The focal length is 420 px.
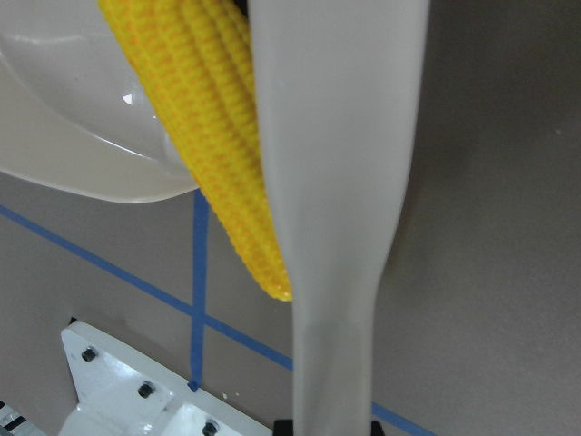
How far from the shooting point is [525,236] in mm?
158

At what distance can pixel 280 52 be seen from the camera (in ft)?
0.375

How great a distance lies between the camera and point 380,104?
0.119 metres

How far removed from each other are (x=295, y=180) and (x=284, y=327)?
14.3 cm

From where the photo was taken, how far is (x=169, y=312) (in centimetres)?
29.4

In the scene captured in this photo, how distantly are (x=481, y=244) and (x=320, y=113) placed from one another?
0.093 m

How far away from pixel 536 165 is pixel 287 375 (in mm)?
191

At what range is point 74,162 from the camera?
21.3cm

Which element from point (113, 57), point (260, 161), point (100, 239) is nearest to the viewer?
point (260, 161)

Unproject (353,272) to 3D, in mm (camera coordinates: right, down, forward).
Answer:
(20, 18, 133)

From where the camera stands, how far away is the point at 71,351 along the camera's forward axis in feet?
1.208

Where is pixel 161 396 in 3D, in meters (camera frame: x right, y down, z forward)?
(-0.100, 0.138, 0.322)

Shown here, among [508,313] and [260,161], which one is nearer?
[260,161]

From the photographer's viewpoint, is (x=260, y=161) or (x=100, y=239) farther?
(x=100, y=239)

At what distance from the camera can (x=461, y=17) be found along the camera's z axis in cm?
13.4

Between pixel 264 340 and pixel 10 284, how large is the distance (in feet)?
0.938

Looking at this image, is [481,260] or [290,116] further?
[481,260]

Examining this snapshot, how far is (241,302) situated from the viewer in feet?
0.830

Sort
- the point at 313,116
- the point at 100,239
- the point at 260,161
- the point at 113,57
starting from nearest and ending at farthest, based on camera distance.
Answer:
the point at 313,116, the point at 260,161, the point at 113,57, the point at 100,239

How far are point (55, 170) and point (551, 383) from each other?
250 millimetres

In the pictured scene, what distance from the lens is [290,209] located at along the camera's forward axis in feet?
0.419

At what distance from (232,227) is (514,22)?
0.113 meters

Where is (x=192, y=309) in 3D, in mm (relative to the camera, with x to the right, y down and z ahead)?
(-66, 62, 279)
